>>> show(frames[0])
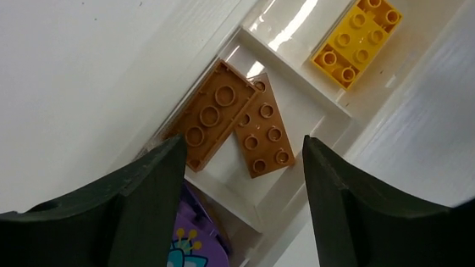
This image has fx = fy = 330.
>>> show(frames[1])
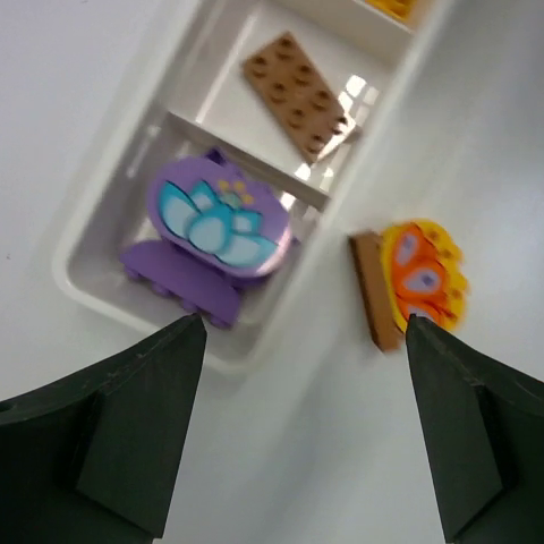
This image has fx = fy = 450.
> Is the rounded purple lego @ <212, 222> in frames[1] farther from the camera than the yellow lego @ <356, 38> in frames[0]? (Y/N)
N
